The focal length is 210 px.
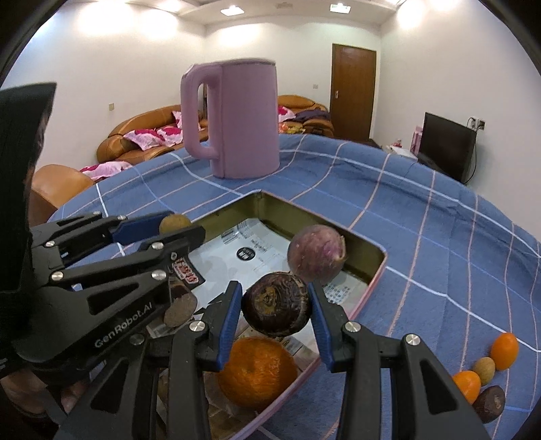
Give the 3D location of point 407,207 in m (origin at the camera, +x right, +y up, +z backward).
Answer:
(0.203, 0.037, -0.264)

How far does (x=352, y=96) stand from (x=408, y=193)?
13.763 ft

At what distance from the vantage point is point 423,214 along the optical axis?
0.819 ft

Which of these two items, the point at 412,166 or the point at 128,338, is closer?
the point at 128,338

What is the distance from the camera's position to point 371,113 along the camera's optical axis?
336.3 cm

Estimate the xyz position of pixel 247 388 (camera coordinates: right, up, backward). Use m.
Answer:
(-0.013, -0.078, -0.082)

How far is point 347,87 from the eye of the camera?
3.149 m

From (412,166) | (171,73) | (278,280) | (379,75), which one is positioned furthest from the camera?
(379,75)

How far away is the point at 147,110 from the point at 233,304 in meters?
3.393

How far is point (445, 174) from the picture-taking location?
1.155 metres

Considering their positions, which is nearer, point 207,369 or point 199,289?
point 207,369

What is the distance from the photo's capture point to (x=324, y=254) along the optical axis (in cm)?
15.1

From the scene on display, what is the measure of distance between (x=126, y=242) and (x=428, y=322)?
0.259 m

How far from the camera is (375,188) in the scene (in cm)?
29.9

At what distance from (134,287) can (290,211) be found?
0.524ft

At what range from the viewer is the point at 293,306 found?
0.099 metres

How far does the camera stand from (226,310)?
8.9 cm
